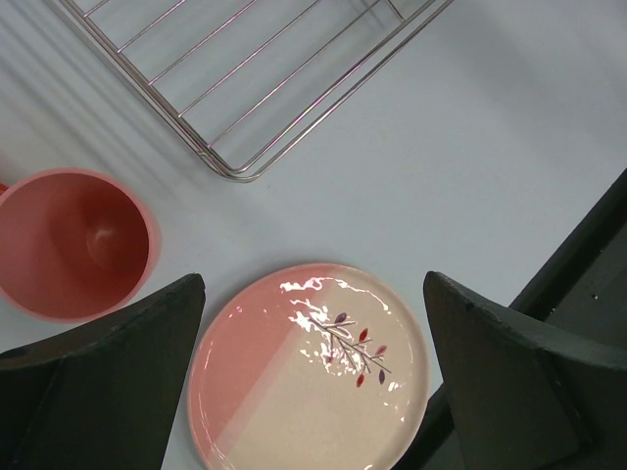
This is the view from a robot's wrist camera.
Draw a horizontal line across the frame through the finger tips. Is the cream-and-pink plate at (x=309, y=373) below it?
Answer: Yes
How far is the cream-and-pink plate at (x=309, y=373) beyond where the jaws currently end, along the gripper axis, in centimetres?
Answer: Approximately 3.6 centimetres
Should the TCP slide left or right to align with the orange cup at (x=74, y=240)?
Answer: Left
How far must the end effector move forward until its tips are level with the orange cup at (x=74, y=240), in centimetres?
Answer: Approximately 8.7 centimetres
